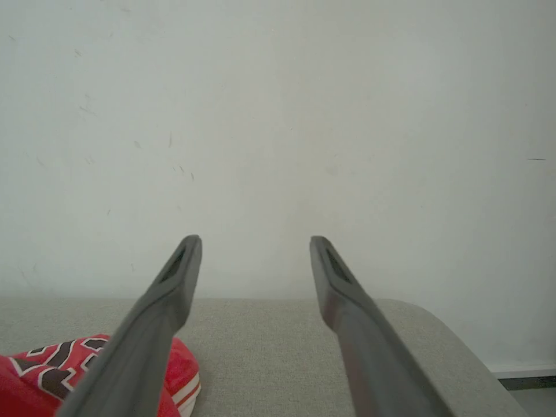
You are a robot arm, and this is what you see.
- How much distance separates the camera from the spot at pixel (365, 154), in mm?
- 521 mm.
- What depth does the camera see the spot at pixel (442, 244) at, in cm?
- 58.6 cm.
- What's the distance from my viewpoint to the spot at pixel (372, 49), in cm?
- 46.7 cm.
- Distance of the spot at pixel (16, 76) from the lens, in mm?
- 457 mm.
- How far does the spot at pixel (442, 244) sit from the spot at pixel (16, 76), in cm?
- 85.6 cm.
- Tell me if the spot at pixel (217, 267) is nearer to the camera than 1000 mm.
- Yes.
